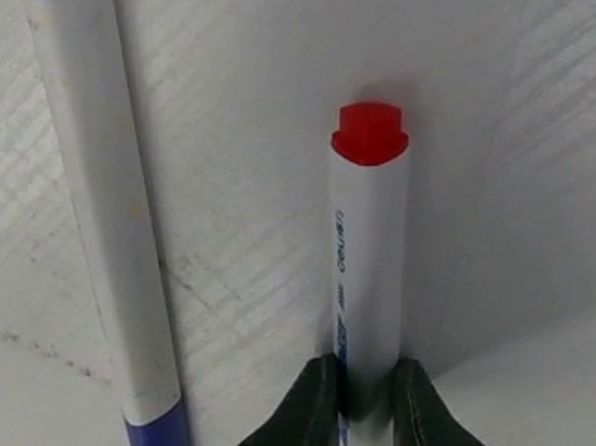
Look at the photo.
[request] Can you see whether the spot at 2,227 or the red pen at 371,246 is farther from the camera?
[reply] The spot at 2,227
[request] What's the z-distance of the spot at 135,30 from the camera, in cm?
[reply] 12.5 cm
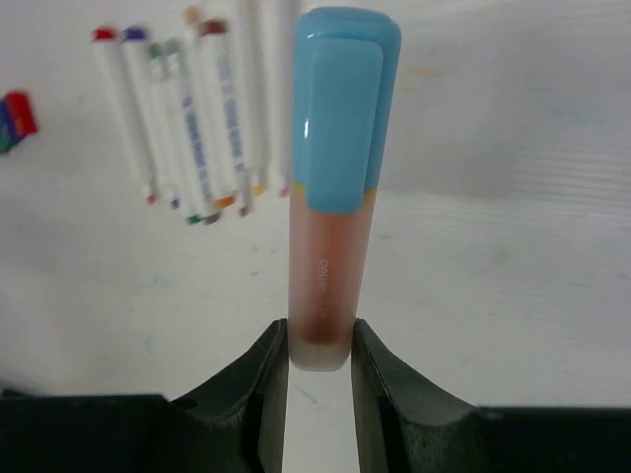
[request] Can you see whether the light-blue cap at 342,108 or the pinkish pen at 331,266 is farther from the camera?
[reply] The pinkish pen
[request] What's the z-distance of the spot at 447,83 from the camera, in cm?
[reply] 17.8 cm
